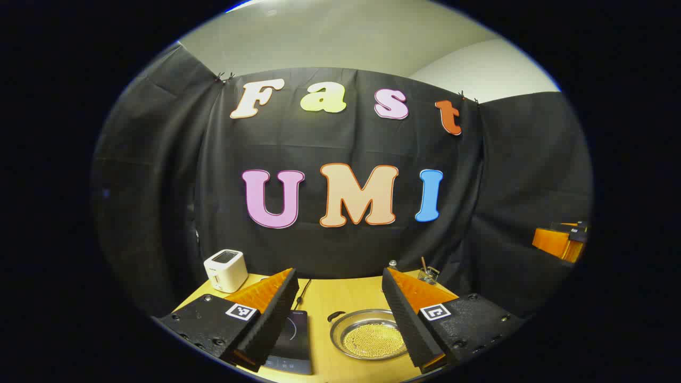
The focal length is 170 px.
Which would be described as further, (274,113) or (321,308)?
(274,113)

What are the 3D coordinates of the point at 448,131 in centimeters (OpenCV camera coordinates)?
(58.1, -39.1, 71.4)

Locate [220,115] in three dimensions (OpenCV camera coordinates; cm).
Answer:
(-66.1, -50.2, 66.9)

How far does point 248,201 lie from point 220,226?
0.724 ft

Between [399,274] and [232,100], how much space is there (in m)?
1.100

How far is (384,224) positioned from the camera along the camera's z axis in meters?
0.707

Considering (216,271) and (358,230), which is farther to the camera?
(358,230)

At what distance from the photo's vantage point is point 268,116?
0.681 metres

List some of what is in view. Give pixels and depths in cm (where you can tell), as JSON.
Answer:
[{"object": "induction cooktop", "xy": [292, 340]}, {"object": "pot", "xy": [370, 334]}, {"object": "white toaster", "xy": [226, 269], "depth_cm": 44.9}, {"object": "wooden table", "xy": [340, 292], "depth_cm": 60.4}, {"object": "small glass jar", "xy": [428, 274]}]

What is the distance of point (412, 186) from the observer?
28.21 inches

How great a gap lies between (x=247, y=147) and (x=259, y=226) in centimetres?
41.0

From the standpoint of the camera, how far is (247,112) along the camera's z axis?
0.677m

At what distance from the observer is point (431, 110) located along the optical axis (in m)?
0.729

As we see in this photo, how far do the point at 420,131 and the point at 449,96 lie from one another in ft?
1.458

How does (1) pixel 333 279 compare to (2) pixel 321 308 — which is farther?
(1) pixel 333 279

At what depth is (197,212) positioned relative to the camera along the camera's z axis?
650 millimetres

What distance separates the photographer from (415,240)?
28.72 inches

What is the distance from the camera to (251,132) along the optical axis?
26.62 inches
